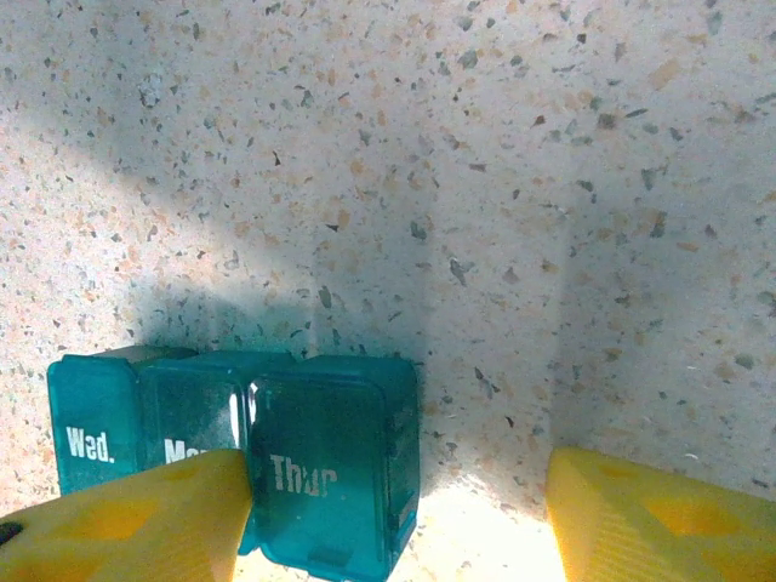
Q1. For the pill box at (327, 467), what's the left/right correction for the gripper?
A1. 1.3 centimetres left

